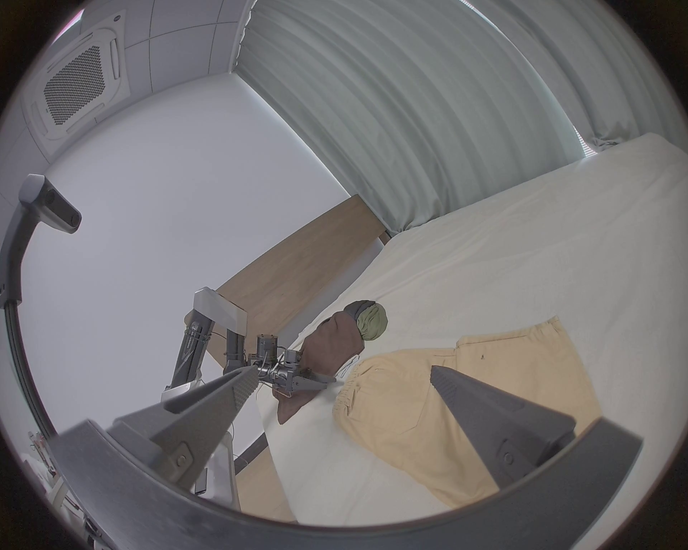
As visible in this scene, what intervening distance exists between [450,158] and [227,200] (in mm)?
1397

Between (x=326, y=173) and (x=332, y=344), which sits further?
(x=326, y=173)

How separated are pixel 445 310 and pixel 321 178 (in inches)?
54.94

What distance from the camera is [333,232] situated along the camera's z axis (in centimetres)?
129.2

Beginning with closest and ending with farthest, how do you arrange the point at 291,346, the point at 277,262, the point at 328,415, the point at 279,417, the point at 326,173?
the point at 328,415, the point at 279,417, the point at 291,346, the point at 277,262, the point at 326,173

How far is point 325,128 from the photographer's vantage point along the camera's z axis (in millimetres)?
1199

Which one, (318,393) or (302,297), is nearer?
(318,393)

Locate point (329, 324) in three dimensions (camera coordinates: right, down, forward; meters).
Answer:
(-0.056, 0.189, 0.696)

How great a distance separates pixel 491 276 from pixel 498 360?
0.868 feet

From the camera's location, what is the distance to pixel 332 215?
1.322 meters

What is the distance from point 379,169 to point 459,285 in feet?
3.609

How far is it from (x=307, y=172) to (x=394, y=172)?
679mm

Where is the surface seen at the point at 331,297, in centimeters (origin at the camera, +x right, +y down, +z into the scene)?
(-8.2, 14.4, 120.8)

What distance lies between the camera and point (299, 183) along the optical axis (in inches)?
51.42

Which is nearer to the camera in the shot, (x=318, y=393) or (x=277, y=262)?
(x=318, y=393)

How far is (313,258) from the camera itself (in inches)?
46.26

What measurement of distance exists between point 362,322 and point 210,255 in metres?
0.926

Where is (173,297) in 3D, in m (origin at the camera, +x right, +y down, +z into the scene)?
(-0.925, 0.123, 0.781)

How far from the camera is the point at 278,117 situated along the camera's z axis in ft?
4.346

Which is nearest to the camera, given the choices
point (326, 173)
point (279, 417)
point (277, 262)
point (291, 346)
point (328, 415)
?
point (328, 415)

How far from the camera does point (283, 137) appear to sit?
131.4 cm

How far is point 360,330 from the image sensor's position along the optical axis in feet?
1.994

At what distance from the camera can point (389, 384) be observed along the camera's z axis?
0.325 meters
